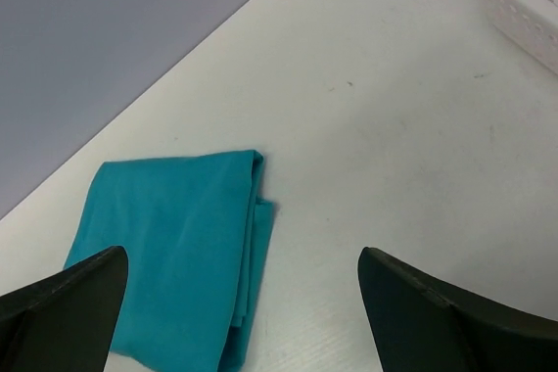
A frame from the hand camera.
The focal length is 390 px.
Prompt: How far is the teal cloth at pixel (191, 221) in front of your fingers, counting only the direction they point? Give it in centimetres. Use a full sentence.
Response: Moving straight along its axis, the tool tip reaches the level of the teal cloth at pixel (191, 221) after 14.1 cm.

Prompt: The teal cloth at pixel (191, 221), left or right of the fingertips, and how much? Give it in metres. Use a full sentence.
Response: Measured left/right from the fingertips, the teal cloth at pixel (191, 221) sits 0.046 m to the left.

